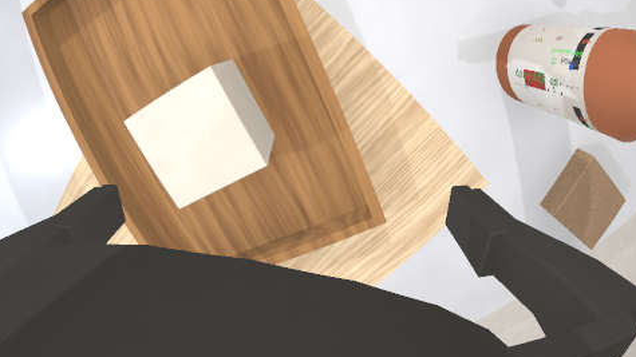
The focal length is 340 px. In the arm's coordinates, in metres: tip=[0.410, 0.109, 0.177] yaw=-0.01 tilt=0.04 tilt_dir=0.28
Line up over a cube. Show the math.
Cube: pixel (204, 134)
Going straight down, the gripper lands at: (289, 115)
Offset right in the image ≈ -0.040 m
Offset up in the image ≈ 0.005 m (measured parallel to the ground, though from here the point appears below the landing spot)
Image right, in the arm's axes = (cos(yaw), sin(yaw)) = (cos(-0.01), sin(-0.01)) = (1.000, -0.010)
Image up, in the arm's axes = (-sin(yaw), cos(yaw)) = (0.010, 1.000)
Move = offset right · image right + offset up · image up = -0.040 · (1.000, -0.010) + 0.005 · (0.010, 1.000) = (-0.040, 0.005) m
Goal = tip + move = (0.410, 0.109) + (-0.040, 0.005) = (0.370, 0.114) m
Distance to move = √((-0.040)² + 0.005²) = 0.040 m
Lined up before the move (within 0.02 m)? 0.040 ≥ 0.02, so no
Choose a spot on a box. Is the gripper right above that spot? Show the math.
Box: pixel (584, 198)
Going straight down, the gripper lands at: (289, 115)
Offset right in the image ≈ 0.249 m
Offset up in the image ≈ -0.064 m
Image right, in the arm's axes = (cos(yaw), sin(yaw)) = (cos(-0.01), sin(-0.01)) = (1.000, -0.010)
Image up, in the arm's axes = (-sin(yaw), cos(yaw)) = (0.010, 1.000)
Move = offset right · image right + offset up · image up = 0.249 · (1.000, -0.010) + (-0.064) · (0.010, 1.000) = (0.248, -0.066) m
Goal = tip + move = (0.410, 0.109) + (0.248, -0.066) = (0.658, 0.043) m
Distance to move = √(0.248² + (-0.066)²) = 0.257 m
Lined up (within 0.02 m)? 0.257 ≥ 0.02, so no
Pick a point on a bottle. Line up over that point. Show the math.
Bottle: pixel (607, 80)
Going straight down, the gripper lands at: (289, 115)
Offset right in the image ≈ 0.145 m
Offset up in the image ≈ 0.042 m
Image right, in the arm's axes = (cos(yaw), sin(yaw)) = (cos(-0.01), sin(-0.01)) = (1.000, -0.010)
Image up, in the arm's axes = (-sin(yaw), cos(yaw)) = (0.010, 1.000)
Move = offset right · image right + offset up · image up = 0.145 · (1.000, -0.010) + 0.042 · (0.010, 1.000) = (0.145, 0.041) m
Goal = tip + move = (0.410, 0.109) + (0.145, 0.041) = (0.555, 0.150) m
Distance to move = √(0.145² + 0.041²) = 0.151 m
Lined up before the move (within 0.02 m)? 0.151 ≥ 0.02, so no
